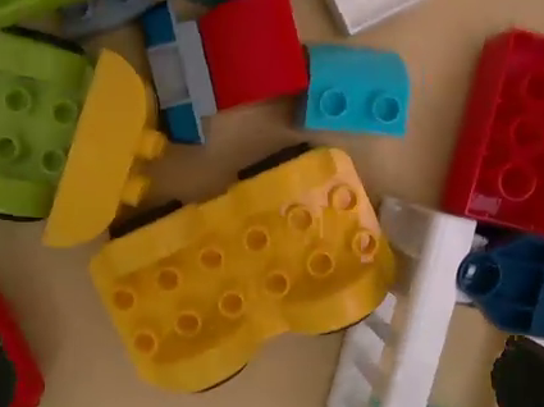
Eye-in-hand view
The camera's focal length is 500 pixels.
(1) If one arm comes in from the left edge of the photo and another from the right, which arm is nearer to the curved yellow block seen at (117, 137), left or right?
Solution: left
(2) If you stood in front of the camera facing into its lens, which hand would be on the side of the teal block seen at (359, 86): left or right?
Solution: left
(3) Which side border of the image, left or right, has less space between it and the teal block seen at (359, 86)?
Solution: right
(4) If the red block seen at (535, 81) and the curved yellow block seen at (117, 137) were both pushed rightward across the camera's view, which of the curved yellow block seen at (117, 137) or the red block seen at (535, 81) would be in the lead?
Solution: the red block
